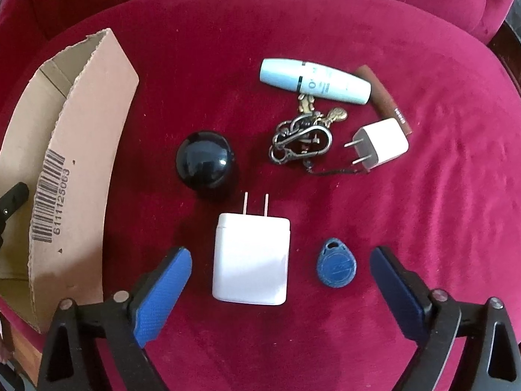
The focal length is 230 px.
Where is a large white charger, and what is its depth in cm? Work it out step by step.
Pixel: (251, 258)
Edge pixels: (214, 251), (289, 256)
Span in pixels = √((289 − 214)² + (256 − 251)²) = 75 px
Actual span ≈ 4.3 cm
Distance = focal length × actual span ÷ span in pixels = 230 × 4.3 ÷ 75 = 13.2 cm
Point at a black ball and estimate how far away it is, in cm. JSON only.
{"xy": [206, 160], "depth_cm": 12.3}
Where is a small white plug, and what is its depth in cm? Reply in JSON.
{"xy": [381, 144], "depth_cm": 14.5}
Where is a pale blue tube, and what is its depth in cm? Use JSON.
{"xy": [314, 81], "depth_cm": 16.0}
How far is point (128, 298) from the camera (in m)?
0.06
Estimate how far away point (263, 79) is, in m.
0.17
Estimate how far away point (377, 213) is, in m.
0.16
